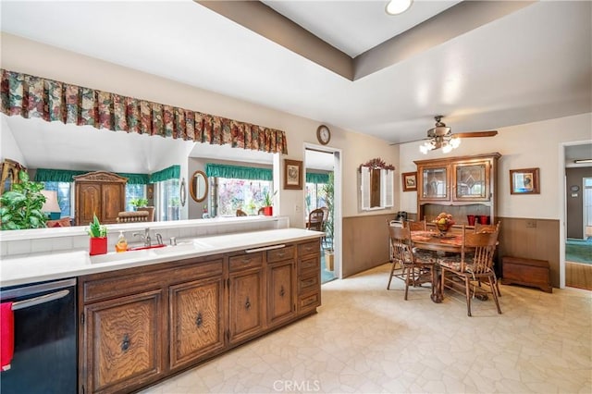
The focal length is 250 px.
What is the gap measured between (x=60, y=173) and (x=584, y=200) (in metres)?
13.4

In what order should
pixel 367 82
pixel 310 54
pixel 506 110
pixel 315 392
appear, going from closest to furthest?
pixel 315 392
pixel 310 54
pixel 367 82
pixel 506 110

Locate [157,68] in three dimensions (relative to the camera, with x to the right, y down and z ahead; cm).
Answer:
(-122, -113, 221)

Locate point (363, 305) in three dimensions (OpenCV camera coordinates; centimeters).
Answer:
(82, 132, 304)

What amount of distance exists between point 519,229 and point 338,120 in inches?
131

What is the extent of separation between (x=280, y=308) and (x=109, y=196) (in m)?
4.63

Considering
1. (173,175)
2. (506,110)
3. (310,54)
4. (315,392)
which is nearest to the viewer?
(315,392)

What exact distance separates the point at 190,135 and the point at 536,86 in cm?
353

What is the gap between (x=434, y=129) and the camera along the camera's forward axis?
3.50 m

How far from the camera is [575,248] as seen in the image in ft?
20.7

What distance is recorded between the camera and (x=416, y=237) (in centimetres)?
346

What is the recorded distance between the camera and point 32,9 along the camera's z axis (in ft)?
4.99

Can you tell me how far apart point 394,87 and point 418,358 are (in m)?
2.49

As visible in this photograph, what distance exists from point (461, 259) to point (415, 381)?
1.72 meters

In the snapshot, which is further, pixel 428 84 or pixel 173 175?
pixel 173 175

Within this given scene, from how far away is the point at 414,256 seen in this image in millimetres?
3375

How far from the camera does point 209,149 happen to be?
5.14 m

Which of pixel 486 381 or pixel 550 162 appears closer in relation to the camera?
pixel 486 381

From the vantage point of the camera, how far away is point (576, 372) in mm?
1868

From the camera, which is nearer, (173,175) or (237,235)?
(237,235)

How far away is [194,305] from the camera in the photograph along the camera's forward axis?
1.92m

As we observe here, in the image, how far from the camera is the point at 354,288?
3.63 m

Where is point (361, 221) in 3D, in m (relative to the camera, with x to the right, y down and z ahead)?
(1.16, 0.44, 4.45)
